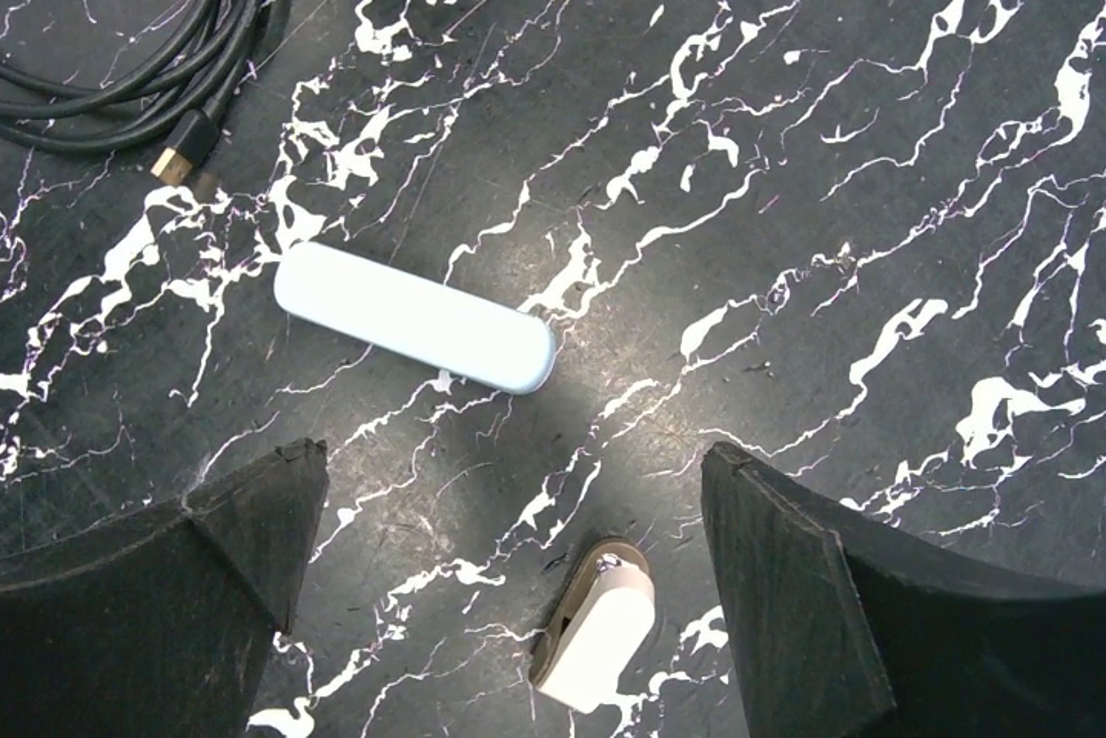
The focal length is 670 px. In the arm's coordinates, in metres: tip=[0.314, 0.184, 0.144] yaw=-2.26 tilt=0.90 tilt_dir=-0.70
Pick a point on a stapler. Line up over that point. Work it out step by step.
Stapler: at (604, 634)
Where the gripper would land: (519, 427)
Error right in the picture ≈ 0.031 m
Error up in the picture ≈ -0.073 m
Picture right, in the arm's axes = (cos(yaw), sin(yaw)) = (cos(-2.26), sin(-2.26)) = (-0.636, -0.772)
Picture up, in the arm's axes = (-sin(yaw), cos(yaw)) = (0.772, -0.636)
Move = error right × picture right + error up × picture up = 0.031 × (-0.636, -0.772) + (-0.073) × (0.772, -0.636) = (-0.076, 0.022) m
New position = tip + move = (0.314, 0.184) + (-0.076, 0.022) = (0.238, 0.206) m
Length of the move = √((-0.076)² + 0.022²) = 0.079 m
Lined up already (within 0.02 m)? 0.079 ≥ 0.02, so no
